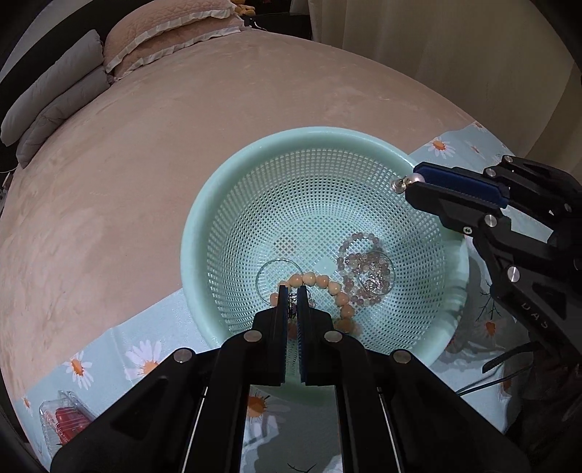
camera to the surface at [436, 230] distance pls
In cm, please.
16.1 centimetres
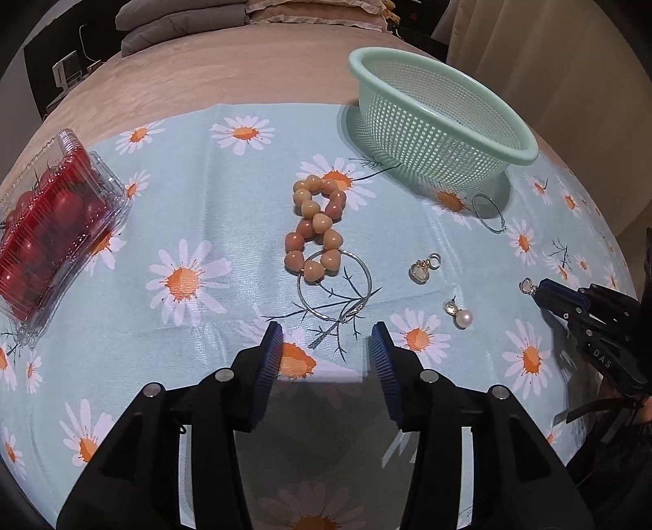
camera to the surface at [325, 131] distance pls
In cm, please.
21.6 centimetres
